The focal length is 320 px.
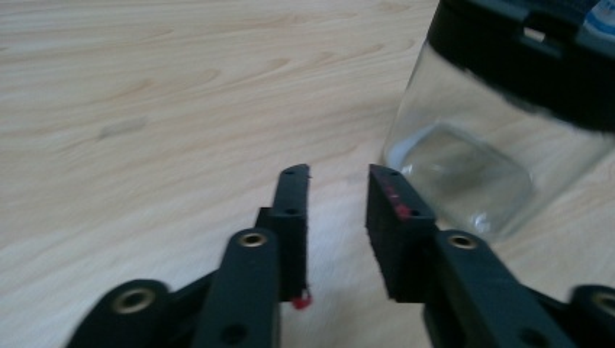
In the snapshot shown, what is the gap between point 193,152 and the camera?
0.518 ft

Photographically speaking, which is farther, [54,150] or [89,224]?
[54,150]

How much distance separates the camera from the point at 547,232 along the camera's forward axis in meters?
0.149

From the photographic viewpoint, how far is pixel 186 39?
0.227 metres

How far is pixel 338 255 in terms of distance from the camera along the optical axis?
13.0cm

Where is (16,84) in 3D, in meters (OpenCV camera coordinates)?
(-0.164, -0.050, 0.176)

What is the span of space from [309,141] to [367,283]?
8.1 cm

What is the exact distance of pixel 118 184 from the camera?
0.461 feet

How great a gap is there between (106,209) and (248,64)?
5.13 inches

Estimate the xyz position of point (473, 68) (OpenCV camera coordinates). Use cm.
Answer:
(5.5, -3.5, 10.4)

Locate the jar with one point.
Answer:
(479, 145)

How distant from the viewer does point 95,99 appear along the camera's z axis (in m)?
0.175

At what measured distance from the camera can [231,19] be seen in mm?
256

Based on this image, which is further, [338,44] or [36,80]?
[338,44]

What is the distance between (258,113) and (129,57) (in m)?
0.101

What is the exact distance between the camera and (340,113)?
191 mm
